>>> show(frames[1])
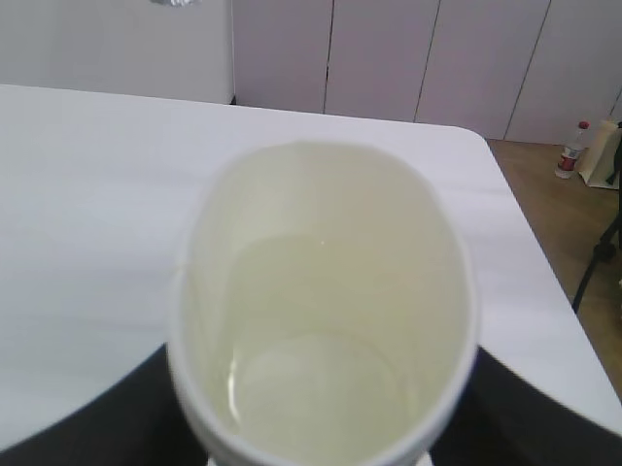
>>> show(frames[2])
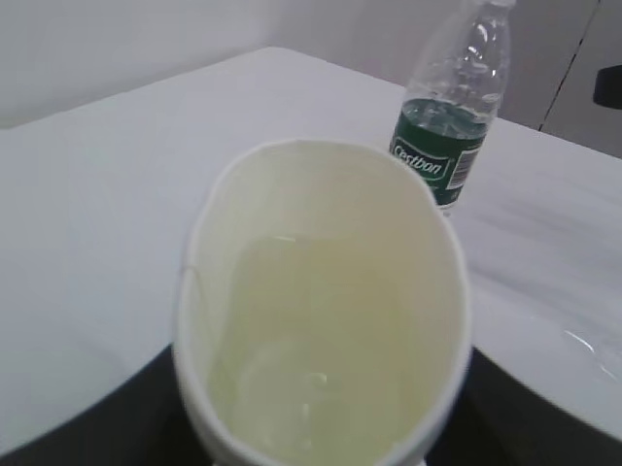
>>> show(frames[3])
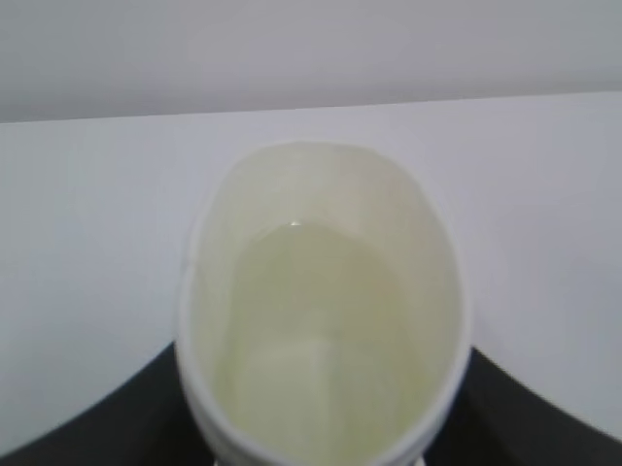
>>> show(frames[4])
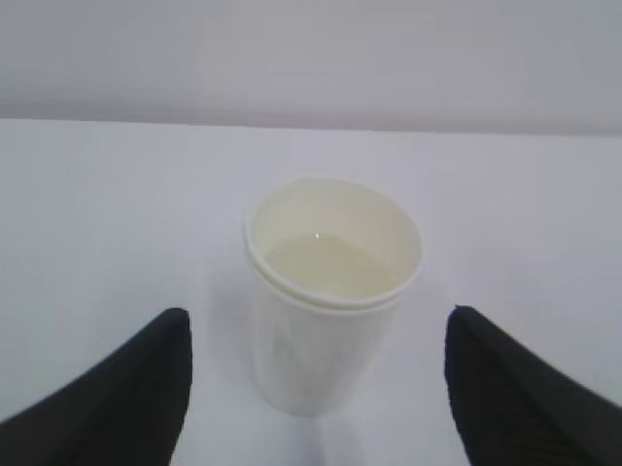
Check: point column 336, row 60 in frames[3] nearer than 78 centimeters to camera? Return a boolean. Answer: true
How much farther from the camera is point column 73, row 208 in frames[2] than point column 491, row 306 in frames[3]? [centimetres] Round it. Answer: 11 centimeters
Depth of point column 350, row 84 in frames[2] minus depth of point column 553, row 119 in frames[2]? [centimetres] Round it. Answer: -139 centimeters
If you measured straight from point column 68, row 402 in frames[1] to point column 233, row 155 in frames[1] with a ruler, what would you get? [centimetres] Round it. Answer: 25 centimeters
